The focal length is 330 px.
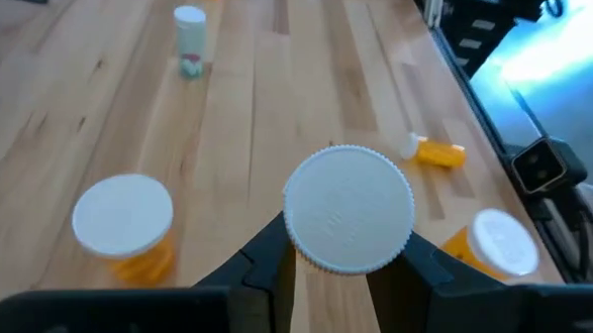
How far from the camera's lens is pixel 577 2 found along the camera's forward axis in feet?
10.572

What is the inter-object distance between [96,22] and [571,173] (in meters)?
0.493

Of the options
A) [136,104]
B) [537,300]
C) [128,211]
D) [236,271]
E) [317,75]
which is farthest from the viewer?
[317,75]

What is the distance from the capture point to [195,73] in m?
0.330

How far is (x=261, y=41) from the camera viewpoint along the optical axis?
15.59 inches

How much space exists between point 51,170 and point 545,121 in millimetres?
2612

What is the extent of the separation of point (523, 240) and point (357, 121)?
187 mm

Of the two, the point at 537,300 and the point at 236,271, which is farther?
the point at 236,271

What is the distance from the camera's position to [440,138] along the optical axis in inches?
14.41

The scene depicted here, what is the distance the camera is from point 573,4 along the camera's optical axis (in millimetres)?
3230

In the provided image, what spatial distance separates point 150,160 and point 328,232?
0.232m

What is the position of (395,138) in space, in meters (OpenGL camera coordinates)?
(0.105, 0.029, -0.347)

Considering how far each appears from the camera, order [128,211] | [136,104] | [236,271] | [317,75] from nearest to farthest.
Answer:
[236,271] < [128,211] < [136,104] < [317,75]

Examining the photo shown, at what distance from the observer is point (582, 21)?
10.470 feet

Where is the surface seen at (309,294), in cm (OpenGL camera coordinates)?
(0.9, -8.9, -22.8)

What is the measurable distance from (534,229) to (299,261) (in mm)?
243

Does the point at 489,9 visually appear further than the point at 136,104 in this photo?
Yes

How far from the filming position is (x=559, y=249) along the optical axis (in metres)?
0.306

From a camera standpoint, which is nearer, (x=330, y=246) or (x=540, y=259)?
(x=330, y=246)

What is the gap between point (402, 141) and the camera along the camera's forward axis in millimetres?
345

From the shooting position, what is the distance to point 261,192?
0.884 feet

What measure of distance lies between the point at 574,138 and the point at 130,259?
2.660m

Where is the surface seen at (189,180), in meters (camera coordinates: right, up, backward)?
(-0.085, -0.011, -0.260)
